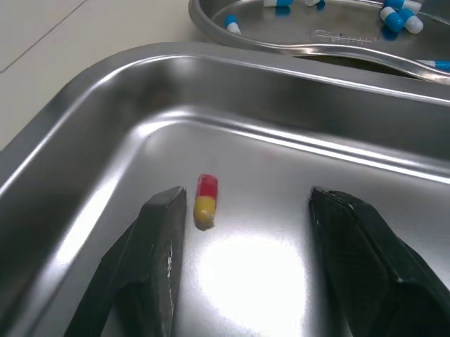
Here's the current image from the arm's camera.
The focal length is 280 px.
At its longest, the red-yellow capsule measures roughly two centimetres.
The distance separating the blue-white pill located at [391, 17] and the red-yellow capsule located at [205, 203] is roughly seventeen centimetres.
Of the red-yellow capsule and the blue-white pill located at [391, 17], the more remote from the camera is the blue-white pill.
